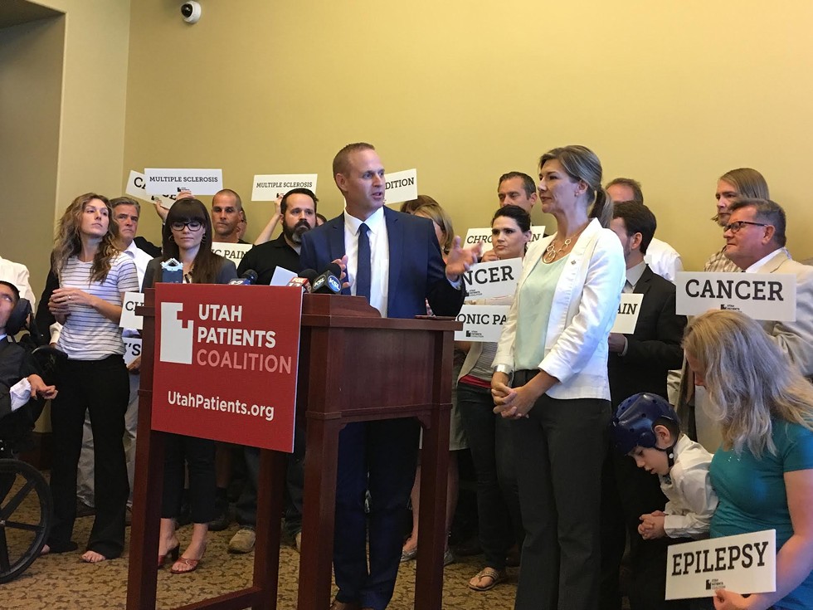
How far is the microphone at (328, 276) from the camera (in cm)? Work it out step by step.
Opposite edges: (331, 262), (331, 294)
Actual span parallel to the image plane ≈ 7.6 cm
Apparent span = 294 - 262 = 32 px
Focal length ≈ 800 px
Depth = focal length × actual span / apparent span = 800 × 7.6 / 32 = 190.0 cm
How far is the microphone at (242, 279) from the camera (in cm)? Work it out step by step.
Opposite edges: (229, 281), (256, 281)
Actual span parallel to the image plane ≈ 7.0 cm
Apparent span = 256 - 229 = 27 px
Depth = focal length × actual span / apparent span = 800 × 7.0 / 27 = 207.4 cm
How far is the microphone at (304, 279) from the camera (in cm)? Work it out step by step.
Opposite edges: (288, 282), (312, 291)
Actual span parallel to the image plane ≈ 6.2 cm
Apparent span = √((312 - 288)² + (291 - 282)²) = 26 px
Depth = focal length × actual span / apparent span = 800 × 6.2 / 26 = 190.8 cm
